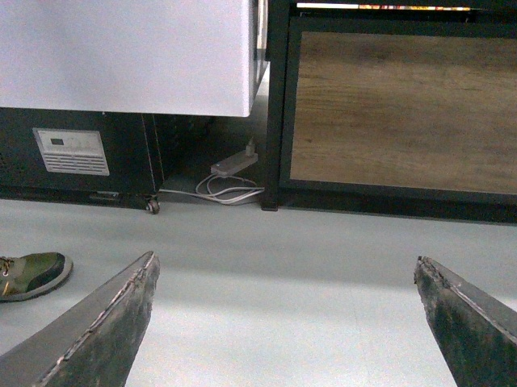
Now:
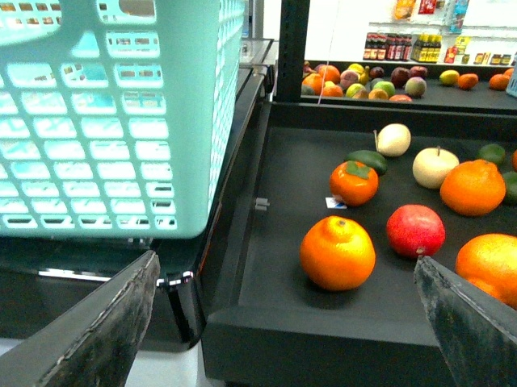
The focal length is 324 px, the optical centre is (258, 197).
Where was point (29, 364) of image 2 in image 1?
on the gripper
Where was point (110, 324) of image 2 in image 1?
on the gripper
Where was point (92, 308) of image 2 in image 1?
on the gripper
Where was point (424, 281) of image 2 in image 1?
on the gripper
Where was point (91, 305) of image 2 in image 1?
on the gripper
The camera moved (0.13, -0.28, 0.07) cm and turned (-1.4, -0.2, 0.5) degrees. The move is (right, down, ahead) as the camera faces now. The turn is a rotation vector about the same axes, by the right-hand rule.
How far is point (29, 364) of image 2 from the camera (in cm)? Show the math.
Same point in image 1: it moves with the camera, so can't triangulate
Depth by eye ≈ 5.8 cm
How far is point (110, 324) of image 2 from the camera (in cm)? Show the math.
Same point in image 1: it moves with the camera, so can't triangulate
Depth by eye ≈ 7.4 cm
